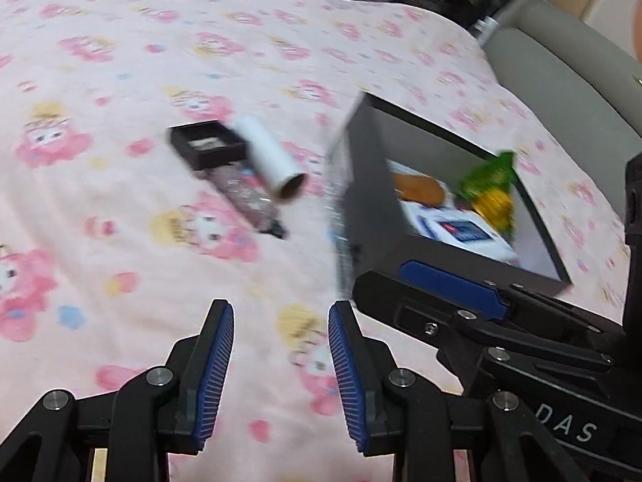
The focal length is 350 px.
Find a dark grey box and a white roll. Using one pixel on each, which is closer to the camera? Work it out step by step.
Dark grey box: at (376, 214), depth ~ 32.0 cm
White roll: at (267, 159), depth ~ 37.6 cm
Compare the depths: 32.0 < 37.6
Closer: dark grey box
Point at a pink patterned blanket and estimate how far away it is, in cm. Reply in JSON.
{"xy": [23, 168], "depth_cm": 27.2}
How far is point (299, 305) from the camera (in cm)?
30.4
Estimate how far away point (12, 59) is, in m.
0.350
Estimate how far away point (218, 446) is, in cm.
20.6
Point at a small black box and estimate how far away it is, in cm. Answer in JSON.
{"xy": [209, 145], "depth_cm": 36.4}
